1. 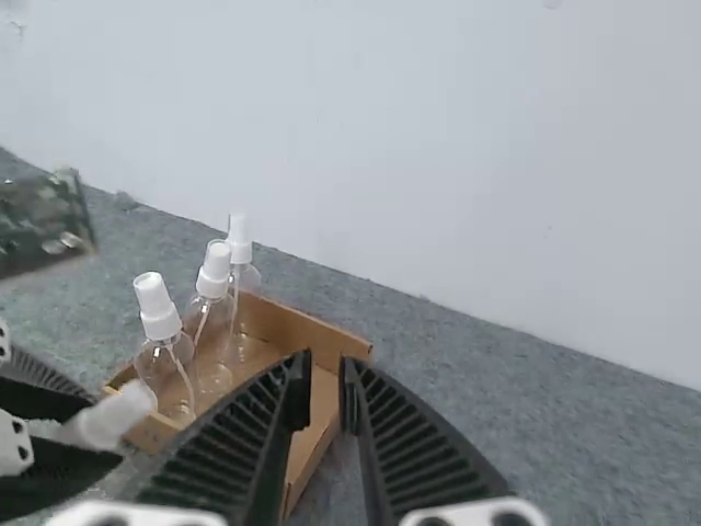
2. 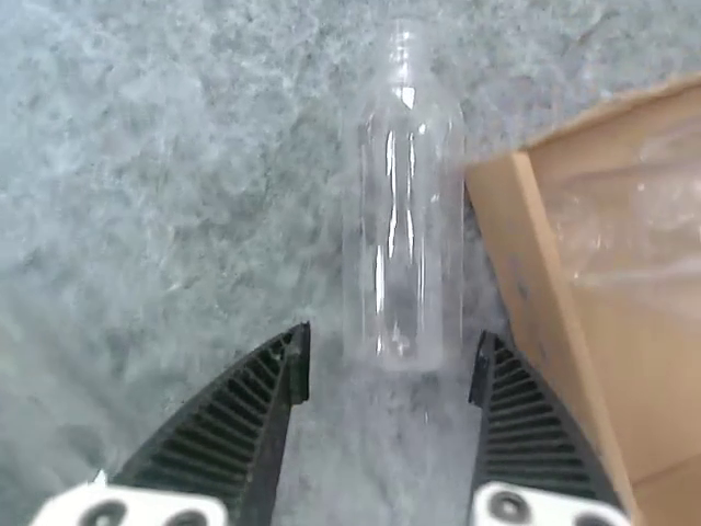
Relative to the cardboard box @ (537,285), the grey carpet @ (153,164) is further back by 3cm.
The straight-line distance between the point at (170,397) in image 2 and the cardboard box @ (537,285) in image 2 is 14cm.
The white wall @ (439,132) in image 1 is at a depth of 50cm.
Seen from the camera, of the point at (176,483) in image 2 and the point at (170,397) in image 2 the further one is the point at (170,397) in image 2.
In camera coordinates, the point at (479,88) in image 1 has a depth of 47cm.
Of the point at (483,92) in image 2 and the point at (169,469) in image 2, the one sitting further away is the point at (483,92) in image 2.
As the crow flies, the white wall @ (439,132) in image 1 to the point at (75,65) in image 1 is 44cm.
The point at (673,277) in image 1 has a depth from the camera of 51cm.
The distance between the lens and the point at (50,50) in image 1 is 58cm.
